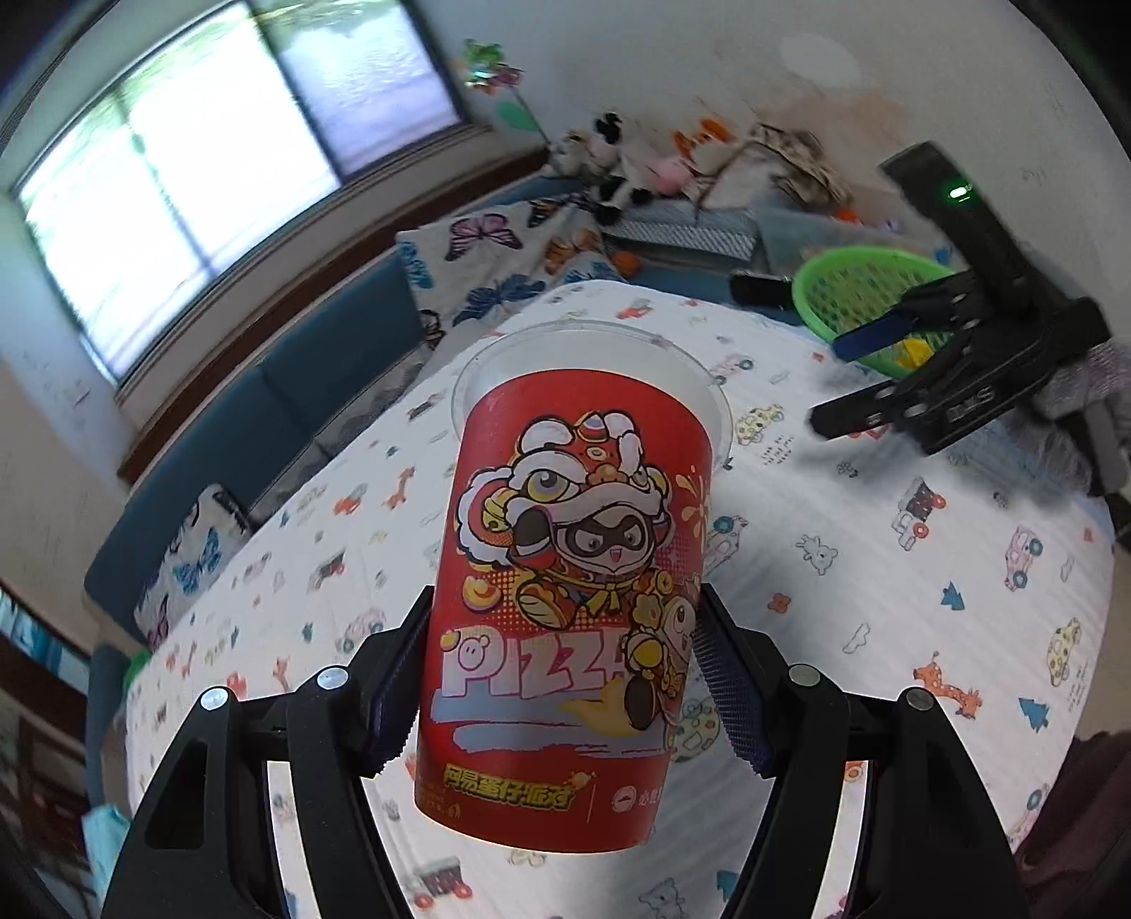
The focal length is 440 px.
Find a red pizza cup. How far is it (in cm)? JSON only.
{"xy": [572, 607], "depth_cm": 8.0}
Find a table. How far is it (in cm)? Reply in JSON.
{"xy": [883, 565], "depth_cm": 20.2}
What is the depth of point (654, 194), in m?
1.06
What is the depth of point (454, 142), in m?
1.49
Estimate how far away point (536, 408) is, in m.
0.10
